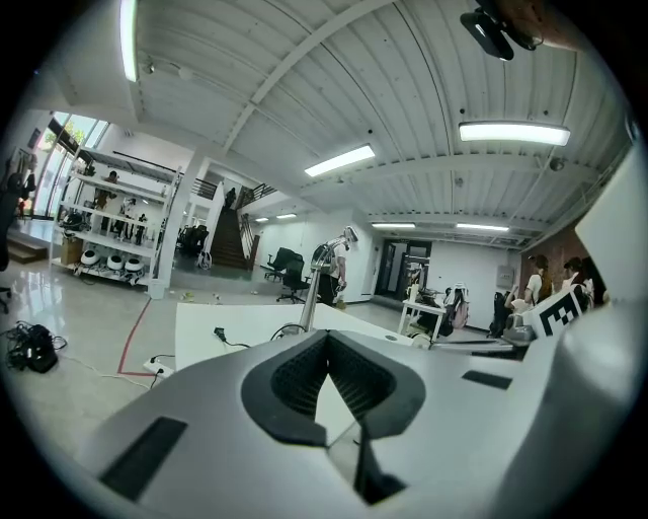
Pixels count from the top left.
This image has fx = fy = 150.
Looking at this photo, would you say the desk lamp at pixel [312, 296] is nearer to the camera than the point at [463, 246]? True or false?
true
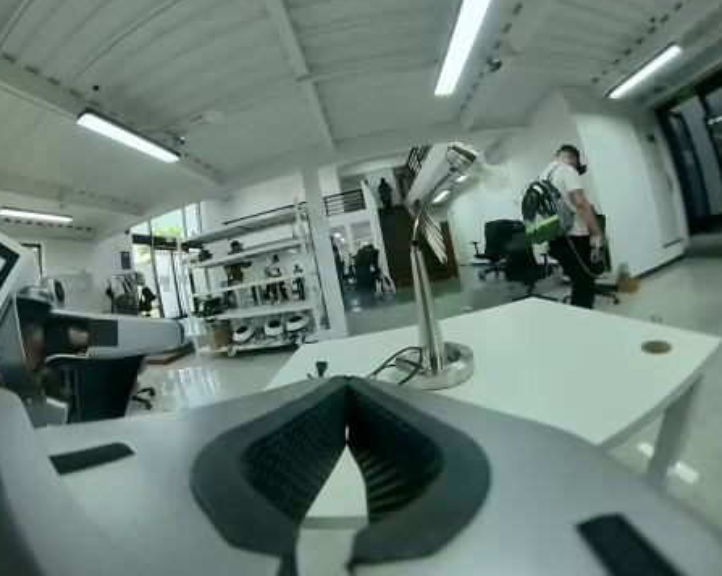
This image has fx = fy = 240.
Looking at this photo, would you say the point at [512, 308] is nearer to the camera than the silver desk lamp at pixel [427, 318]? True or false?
false
